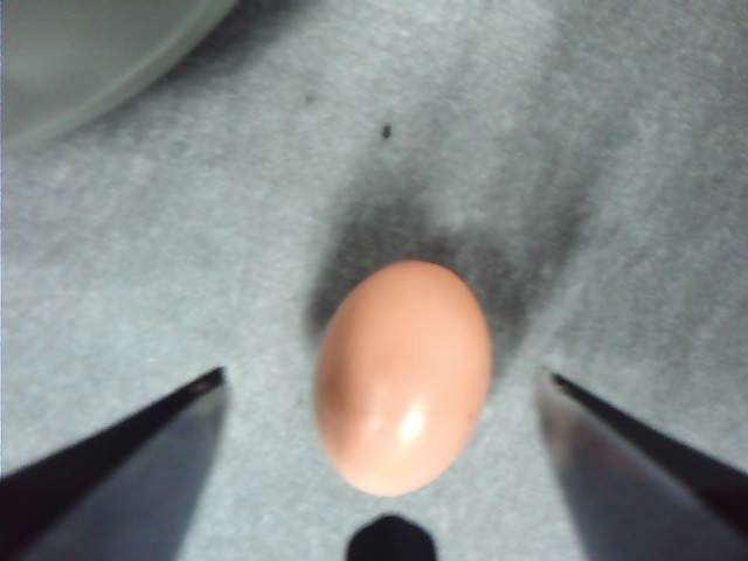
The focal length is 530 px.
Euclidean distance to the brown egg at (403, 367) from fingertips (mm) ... 13
